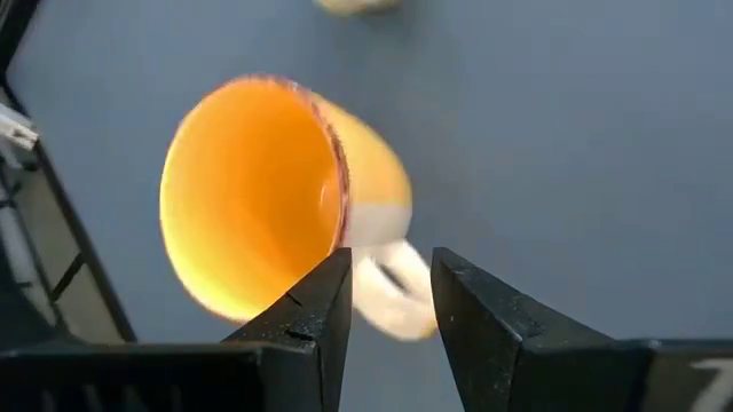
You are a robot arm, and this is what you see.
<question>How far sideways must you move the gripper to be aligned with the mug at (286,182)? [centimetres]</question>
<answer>5.0 cm left</answer>
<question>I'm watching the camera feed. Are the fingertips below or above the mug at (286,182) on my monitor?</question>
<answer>below</answer>
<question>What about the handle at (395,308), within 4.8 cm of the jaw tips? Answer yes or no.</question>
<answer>yes</answer>
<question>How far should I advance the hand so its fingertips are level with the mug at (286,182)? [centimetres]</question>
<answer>about 8.3 cm</answer>
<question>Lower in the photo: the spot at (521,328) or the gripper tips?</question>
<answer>the spot at (521,328)</answer>
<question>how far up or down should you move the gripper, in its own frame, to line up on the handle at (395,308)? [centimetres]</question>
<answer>2.8 cm down</answer>
